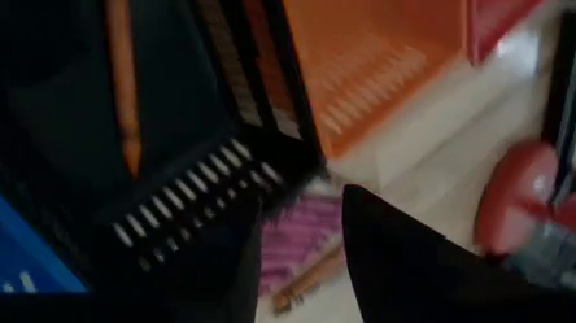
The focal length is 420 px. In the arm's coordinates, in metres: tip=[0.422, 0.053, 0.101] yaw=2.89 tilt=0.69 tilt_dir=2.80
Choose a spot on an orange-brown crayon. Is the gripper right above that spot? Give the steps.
Orange-brown crayon: pixel (120, 61)
Where the gripper would land: (137, 96)
Offset right in the image ≈ -0.006 m
Offset up in the image ≈ 0.017 m
Image right, in the arm's axes = (cos(yaw), sin(yaw)) = (cos(2.89), sin(2.89)) = (-0.969, 0.249)
Image up, in the arm's axes = (-sin(yaw), cos(yaw)) = (-0.249, -0.969)
Move = offset right × image right + offset up × image up = -0.006 × (-0.969, 0.249) + 0.017 × (-0.249, -0.969) = (0.002, -0.018) m
New position = tip + move = (0.422, 0.053) + (0.002, -0.018) = (0.424, 0.035) m
Distance to move = √(0.002² + (-0.018)²) = 0.018 m
Lined up (within 0.02 m)? 0.018 < 0.02, so yes
